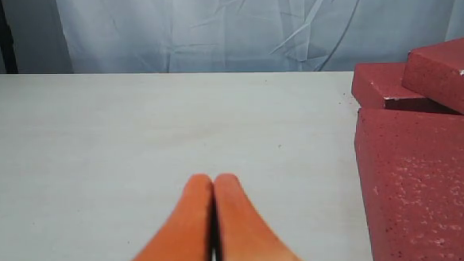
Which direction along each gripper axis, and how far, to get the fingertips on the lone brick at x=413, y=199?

16.7 centimeters to the right, then 11.9 centimeters down, then 17.6 centimeters forward

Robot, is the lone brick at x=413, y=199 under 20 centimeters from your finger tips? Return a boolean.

false

